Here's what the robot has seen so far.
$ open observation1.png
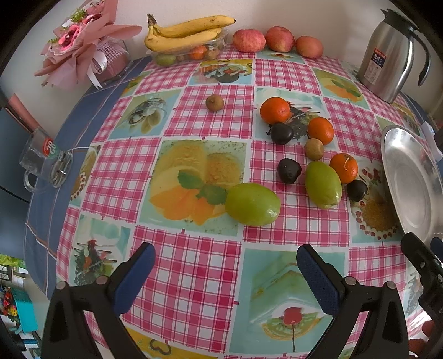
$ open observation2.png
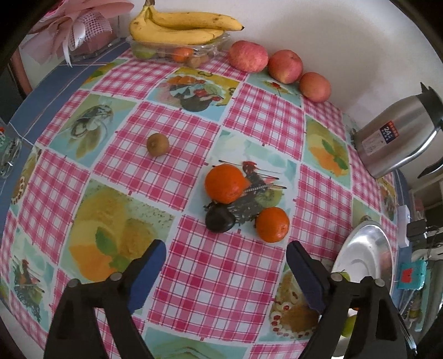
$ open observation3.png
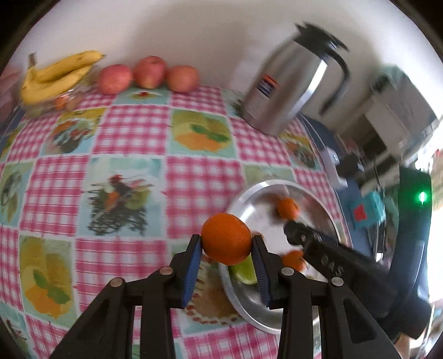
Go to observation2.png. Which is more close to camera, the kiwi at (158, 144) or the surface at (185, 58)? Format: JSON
{"result": "kiwi at (158, 144)"}
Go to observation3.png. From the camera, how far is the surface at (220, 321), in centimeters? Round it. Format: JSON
{"result_cm": 16}
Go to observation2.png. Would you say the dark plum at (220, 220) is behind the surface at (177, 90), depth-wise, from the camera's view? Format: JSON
{"result": false}
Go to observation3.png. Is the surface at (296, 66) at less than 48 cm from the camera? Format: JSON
{"result": true}
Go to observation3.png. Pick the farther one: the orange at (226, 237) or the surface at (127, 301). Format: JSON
{"result": "orange at (226, 237)"}
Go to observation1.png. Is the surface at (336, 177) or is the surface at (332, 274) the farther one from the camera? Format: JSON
{"result": "surface at (336, 177)"}
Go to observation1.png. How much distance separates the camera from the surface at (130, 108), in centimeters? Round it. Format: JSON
{"result_cm": 26}
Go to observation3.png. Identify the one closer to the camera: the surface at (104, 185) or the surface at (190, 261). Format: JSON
{"result": "surface at (190, 261)"}
